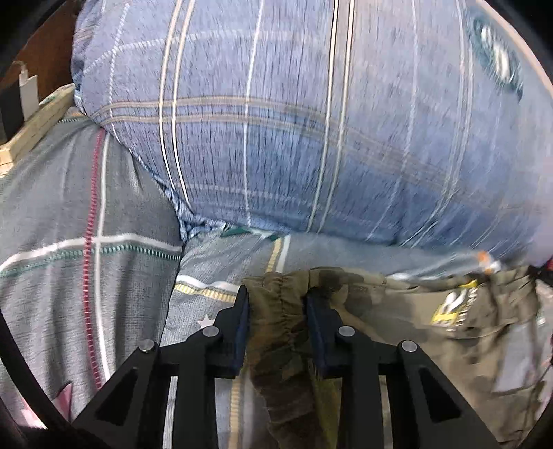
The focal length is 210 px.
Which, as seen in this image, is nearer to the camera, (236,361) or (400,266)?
(236,361)

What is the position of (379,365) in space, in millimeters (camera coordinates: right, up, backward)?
(39, -49, -62)

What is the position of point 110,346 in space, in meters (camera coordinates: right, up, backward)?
(-0.114, -0.076, -0.099)

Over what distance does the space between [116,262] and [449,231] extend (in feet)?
1.246

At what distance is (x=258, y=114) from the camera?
6.47 inches

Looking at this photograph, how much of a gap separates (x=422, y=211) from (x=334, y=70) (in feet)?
0.602

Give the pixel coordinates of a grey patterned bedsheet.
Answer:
(69, 224)

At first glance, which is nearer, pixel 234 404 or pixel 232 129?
pixel 234 404

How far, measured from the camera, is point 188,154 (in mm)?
187

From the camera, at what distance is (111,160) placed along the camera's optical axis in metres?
0.151

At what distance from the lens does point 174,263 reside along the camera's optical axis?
19.0 centimetres

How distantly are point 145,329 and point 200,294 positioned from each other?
59 millimetres

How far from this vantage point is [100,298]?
0.353 ft

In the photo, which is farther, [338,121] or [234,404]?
[338,121]

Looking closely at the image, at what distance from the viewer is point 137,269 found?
0.476ft

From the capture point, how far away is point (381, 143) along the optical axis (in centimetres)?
17.0

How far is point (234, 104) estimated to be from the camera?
159 millimetres

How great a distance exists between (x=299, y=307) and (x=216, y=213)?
0.521ft
